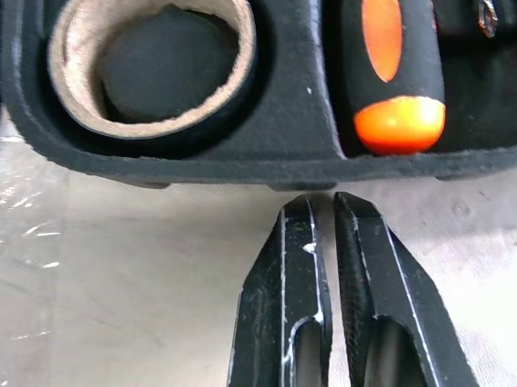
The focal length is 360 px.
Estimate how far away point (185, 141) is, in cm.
8.7
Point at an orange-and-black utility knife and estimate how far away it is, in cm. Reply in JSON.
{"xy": [393, 72], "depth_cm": 8.4}
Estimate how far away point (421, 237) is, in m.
0.10
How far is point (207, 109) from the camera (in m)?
0.08
